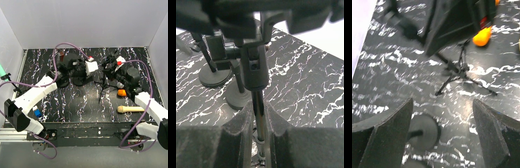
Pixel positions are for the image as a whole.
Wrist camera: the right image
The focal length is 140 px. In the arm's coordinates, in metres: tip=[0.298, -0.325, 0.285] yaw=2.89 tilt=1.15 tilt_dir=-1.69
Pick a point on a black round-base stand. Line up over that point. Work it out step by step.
Black round-base stand: pixel (424, 129)
Where the gripper would land: (469, 114)
Gap right in the image ≈ -0.134 m
Gap up in the image ≈ -0.042 m
Image right, in the arm's axes = (cos(yaw), sin(yaw)) = (cos(2.89), sin(2.89)) = (-0.969, 0.249)
Image up, in the arm's axes = (-sin(yaw), cos(yaw)) = (-0.249, -0.969)
Move = gap right · image right + gap up · image up = -0.134 · (-0.969, 0.249) + (-0.042) · (-0.249, -0.969) = (0.140, 0.007) m
Target = tip + move = (0.298, -0.325) + (0.140, 0.007) = (0.438, -0.318) m
Distance to move = √(0.140² + 0.007²) = 0.140 m
Lined up before the move (within 0.02 m)? 0.140 ≥ 0.02, so no
